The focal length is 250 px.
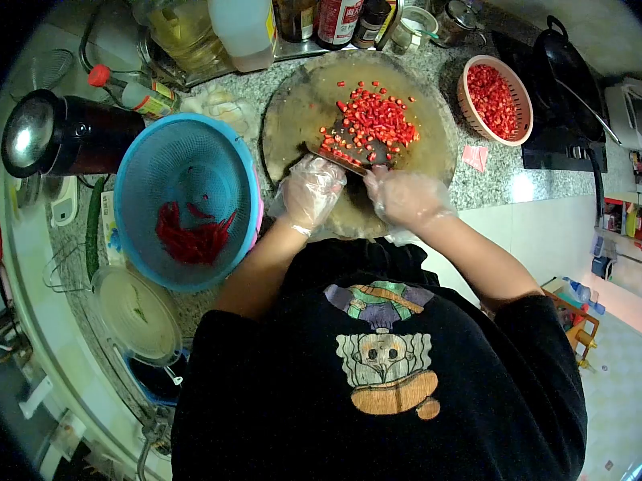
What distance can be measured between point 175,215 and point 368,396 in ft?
1.44

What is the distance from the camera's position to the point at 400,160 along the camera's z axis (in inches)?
15.98

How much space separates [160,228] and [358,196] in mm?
390

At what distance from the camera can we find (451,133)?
0.39 metres

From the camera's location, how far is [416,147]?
0.40 meters

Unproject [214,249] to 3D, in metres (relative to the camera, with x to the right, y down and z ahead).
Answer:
(-0.203, 0.016, 0.437)

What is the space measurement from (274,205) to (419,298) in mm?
266

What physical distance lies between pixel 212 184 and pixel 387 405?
42.4 cm

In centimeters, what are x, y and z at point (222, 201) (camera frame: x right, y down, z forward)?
(-17.9, -7.2, 42.0)

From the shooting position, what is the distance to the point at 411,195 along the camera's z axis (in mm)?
307

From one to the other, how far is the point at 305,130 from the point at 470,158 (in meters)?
0.35

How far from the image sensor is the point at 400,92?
0.37m

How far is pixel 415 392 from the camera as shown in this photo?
0.15m

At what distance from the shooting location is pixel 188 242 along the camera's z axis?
428 mm

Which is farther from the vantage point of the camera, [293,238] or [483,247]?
[293,238]

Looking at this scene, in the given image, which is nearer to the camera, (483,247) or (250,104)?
(483,247)

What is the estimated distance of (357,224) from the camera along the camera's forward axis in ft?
1.40

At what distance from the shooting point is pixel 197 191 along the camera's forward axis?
0.41 metres

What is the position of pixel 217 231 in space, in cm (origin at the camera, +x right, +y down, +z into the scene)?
(-19.2, -1.8, 42.9)

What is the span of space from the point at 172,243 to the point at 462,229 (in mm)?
502
